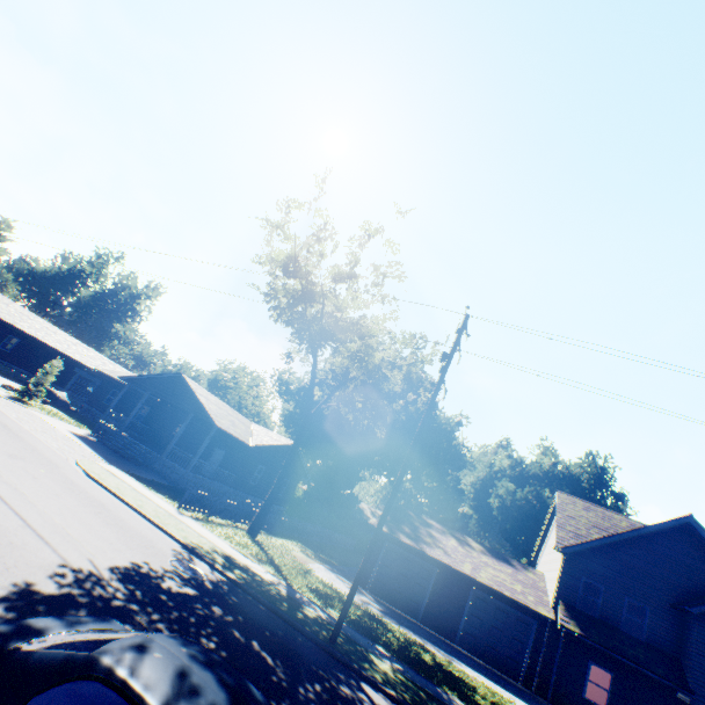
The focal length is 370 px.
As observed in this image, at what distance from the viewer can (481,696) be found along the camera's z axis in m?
13.0

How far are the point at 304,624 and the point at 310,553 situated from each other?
15206mm

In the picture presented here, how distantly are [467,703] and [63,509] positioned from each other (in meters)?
13.6

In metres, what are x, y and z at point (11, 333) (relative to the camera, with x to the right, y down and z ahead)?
(-34.35, -1.77, 37.52)

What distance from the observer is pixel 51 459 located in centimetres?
1489

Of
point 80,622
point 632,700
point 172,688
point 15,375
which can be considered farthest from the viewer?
point 15,375

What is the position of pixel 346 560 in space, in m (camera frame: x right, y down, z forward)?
(-0.52, 17.72, 30.96)

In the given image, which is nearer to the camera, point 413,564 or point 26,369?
point 413,564

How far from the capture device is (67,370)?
42.8m

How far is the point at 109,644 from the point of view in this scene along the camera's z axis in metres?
3.24

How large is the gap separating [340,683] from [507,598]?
15663mm

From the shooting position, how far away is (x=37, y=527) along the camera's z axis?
28.3 feet

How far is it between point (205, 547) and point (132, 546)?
362 cm

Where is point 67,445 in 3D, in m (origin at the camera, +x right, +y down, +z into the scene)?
(-14.48, 4.83, 18.84)

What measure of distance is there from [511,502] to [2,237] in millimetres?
110193

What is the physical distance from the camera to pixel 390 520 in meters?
24.7

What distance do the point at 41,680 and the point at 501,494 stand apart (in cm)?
5397

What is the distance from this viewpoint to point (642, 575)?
19.1 meters

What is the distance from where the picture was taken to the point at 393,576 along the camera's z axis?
2224 cm

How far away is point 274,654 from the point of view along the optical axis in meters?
8.37

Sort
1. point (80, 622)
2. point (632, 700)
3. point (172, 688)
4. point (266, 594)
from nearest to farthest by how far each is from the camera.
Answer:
point (172, 688) < point (80, 622) < point (266, 594) < point (632, 700)

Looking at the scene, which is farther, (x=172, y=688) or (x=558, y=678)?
(x=558, y=678)
